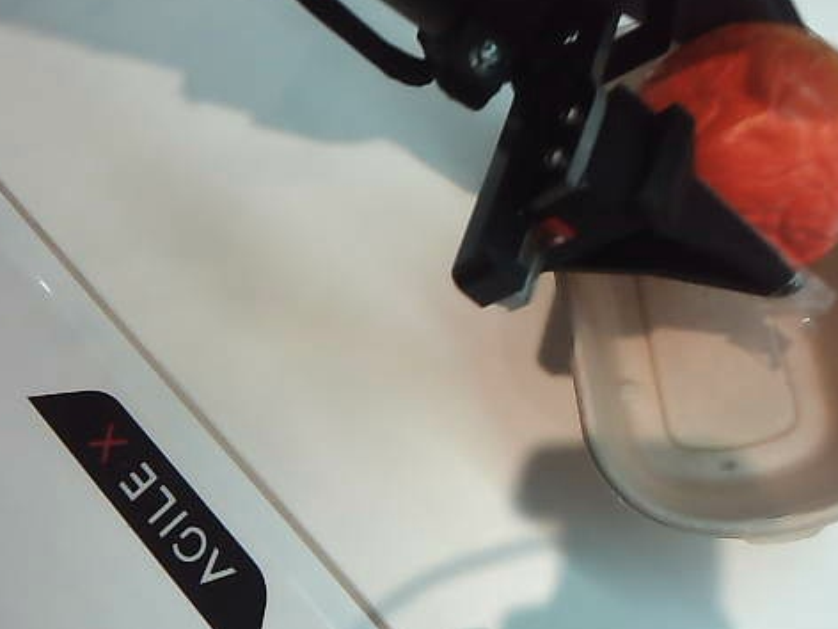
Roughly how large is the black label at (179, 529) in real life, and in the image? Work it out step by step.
Physical size ~ 13.0 cm
Opposite edges: (68, 393), (260, 628)
Size in pixels = sqrt((260 - 68)**2 + (628 - 393)**2) = 303 px
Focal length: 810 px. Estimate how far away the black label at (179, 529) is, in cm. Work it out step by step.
Depth = focal length * physical size / size in pixels = 810 * 13.0 / 303 = 34.8 cm
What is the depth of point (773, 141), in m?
0.205
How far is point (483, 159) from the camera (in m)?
0.352
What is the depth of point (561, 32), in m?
0.184
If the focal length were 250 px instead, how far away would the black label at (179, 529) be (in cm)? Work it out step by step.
Depth = focal length * physical size / size in pixels = 250 * 13.0 / 303 = 10.7 cm
